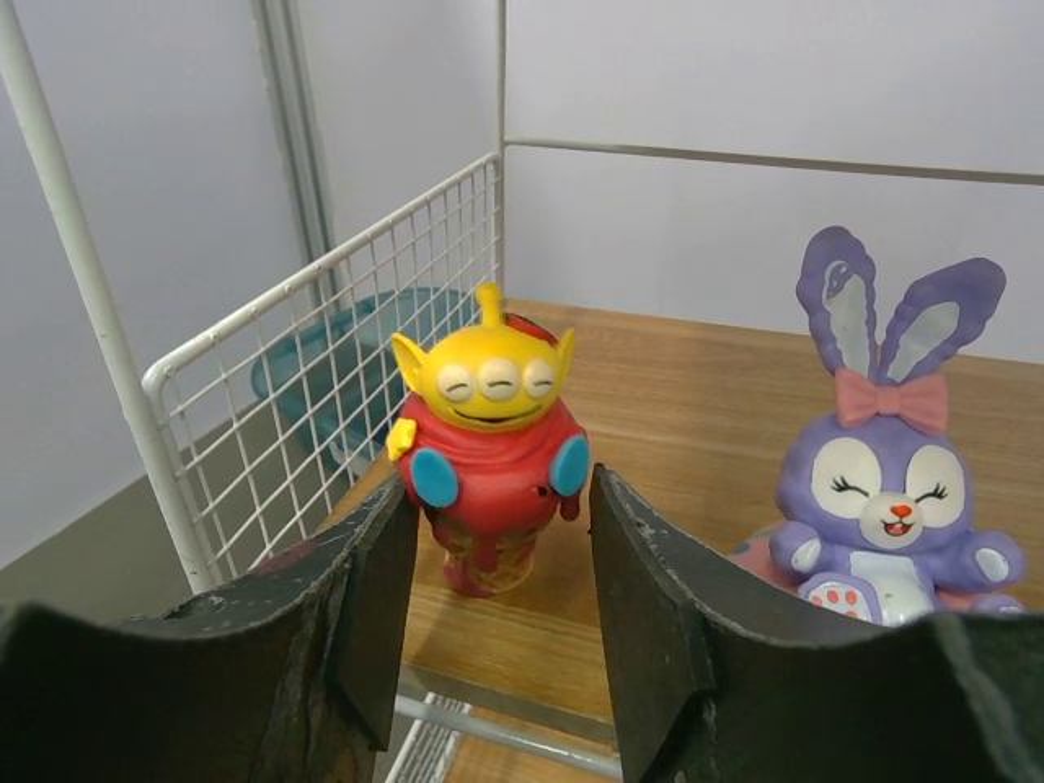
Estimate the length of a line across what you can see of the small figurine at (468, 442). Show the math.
Actual size ≈ 4.0 cm
Edge pixels: (388, 454), (580, 427)
Size in the image = √((580 - 388)² + (454 - 427)²) = 194 px
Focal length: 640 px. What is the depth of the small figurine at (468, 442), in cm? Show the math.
Depth = focal length · actual size / size in the image = 640 · 4.0 / 194 = 13.2 cm
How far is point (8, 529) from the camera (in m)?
0.529
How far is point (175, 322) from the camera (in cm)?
61.8
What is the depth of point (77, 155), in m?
0.505
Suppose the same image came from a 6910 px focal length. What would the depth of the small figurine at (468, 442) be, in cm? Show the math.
Depth = focal length · actual size / size in the image = 6910 · 4.0 / 194 = 142.5 cm
